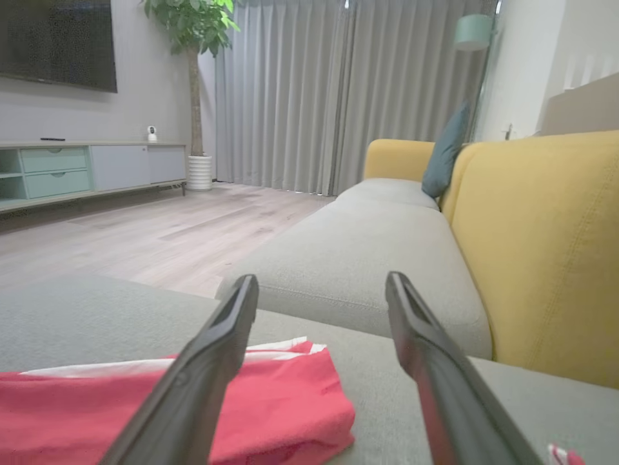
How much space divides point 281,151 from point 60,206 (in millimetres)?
2340

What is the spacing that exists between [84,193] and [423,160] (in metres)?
2.560

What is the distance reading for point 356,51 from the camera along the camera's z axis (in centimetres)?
352.5

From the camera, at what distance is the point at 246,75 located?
3908mm

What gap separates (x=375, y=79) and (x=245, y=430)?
3.836 metres

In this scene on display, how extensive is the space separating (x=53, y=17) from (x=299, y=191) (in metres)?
2.623

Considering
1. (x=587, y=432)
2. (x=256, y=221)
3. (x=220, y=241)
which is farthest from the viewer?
(x=256, y=221)

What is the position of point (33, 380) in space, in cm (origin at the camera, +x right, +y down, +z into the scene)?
(-21.2, 11.3, 23.3)

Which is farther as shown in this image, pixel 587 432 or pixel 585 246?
pixel 585 246

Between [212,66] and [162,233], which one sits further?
[212,66]

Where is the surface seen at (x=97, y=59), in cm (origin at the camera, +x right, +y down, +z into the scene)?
(-160.0, -129.9, 248.1)

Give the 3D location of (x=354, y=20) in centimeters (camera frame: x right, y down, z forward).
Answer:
(47.9, -221.2, 346.4)

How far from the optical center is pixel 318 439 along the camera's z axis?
0.710 ft

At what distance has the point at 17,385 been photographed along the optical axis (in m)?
0.223

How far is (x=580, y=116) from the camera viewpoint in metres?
1.109

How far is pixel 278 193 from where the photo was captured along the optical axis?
3.779 meters

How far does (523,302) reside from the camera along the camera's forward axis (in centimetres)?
50.2

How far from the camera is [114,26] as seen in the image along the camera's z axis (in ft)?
8.767

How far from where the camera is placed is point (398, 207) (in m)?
1.401

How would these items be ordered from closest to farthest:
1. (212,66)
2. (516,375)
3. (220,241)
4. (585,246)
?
(516,375) < (585,246) < (220,241) < (212,66)

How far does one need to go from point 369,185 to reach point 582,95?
47.22 inches

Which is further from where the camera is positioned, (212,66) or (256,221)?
(212,66)

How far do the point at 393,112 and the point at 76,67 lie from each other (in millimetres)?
2849
